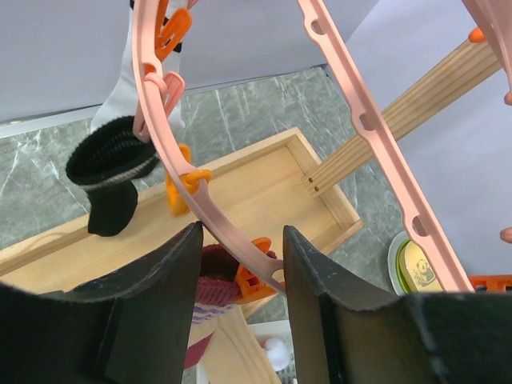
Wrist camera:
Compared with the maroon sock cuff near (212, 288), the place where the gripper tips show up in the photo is higher.
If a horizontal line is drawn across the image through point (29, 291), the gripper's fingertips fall above it.
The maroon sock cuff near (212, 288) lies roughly 0.050 m from the fingertips.
